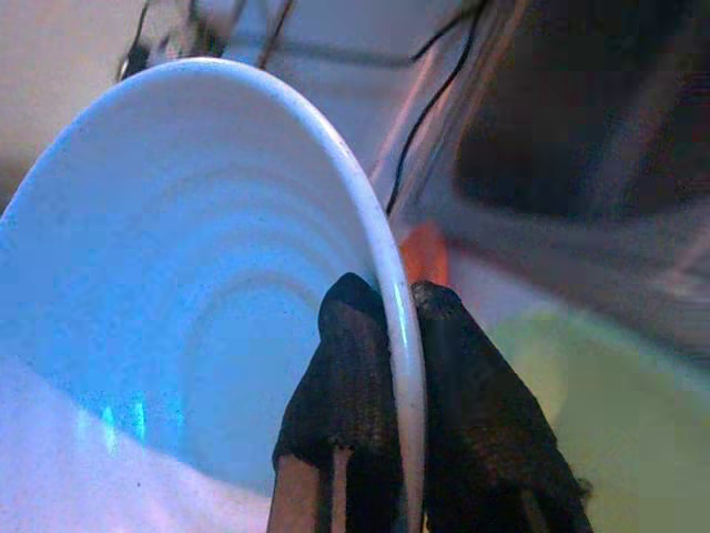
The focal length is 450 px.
Between the surface at <204, 469> and the surface at <640, 161>, the one more in the foreground is the surface at <204, 469>.
Relative to the camera, the surface at <648, 164> is deeper than the surface at <184, 442> by 11.0in.
Measured from the camera, the surface at <158, 385> is 6.1in away.
Along the camera's viewing axis, the surface at <448, 57> is 19.8in out.
The estimated depth of the surface at <74, 228> from the camera is 5.7in.
